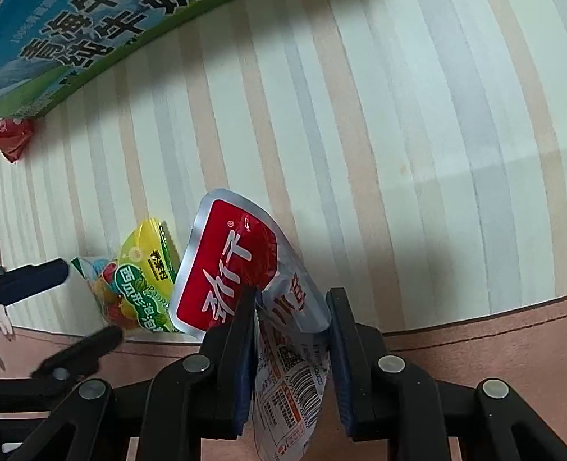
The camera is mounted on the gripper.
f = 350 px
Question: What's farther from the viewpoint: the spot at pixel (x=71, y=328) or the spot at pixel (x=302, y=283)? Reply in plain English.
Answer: I think the spot at pixel (x=71, y=328).

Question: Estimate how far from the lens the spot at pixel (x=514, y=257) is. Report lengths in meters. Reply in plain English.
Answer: I'd estimate 0.140 metres.

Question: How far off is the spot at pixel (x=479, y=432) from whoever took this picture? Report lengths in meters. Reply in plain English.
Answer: The camera is 0.058 metres from the spot at pixel (x=479, y=432).

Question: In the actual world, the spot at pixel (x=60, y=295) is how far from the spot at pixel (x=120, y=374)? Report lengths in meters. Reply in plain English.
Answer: Approximately 0.093 metres.

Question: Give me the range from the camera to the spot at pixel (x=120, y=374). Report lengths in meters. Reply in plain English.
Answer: Estimated at 0.254 metres.

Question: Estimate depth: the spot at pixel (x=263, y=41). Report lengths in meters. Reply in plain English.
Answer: 0.163 metres or so.

